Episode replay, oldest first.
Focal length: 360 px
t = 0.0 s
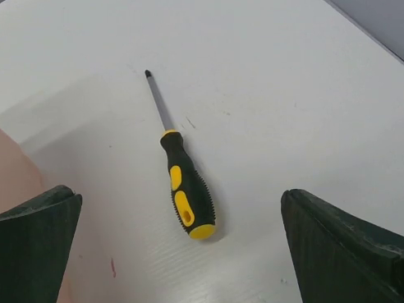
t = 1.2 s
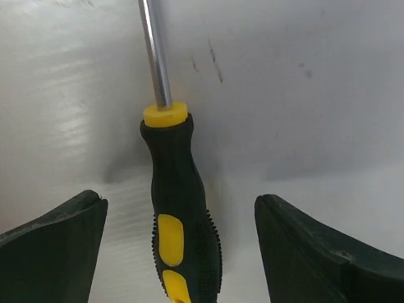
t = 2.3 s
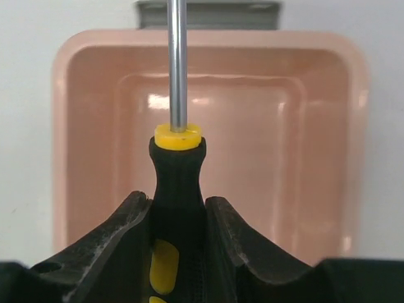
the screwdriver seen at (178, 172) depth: 12 centimeters
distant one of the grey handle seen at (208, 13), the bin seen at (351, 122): The grey handle
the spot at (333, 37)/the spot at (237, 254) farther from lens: The spot at (333, 37)
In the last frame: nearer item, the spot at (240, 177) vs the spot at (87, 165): The spot at (87, 165)
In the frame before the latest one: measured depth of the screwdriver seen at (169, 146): 13 centimeters
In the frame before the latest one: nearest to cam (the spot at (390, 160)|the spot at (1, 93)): The spot at (1, 93)
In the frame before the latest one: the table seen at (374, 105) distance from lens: 15 centimeters
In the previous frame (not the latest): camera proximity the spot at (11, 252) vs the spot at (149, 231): The spot at (11, 252)
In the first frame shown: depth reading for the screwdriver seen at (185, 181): 27 centimeters
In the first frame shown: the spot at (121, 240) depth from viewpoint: 29 centimeters
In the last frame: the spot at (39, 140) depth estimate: 39 centimeters
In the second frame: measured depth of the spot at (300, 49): 14 centimeters
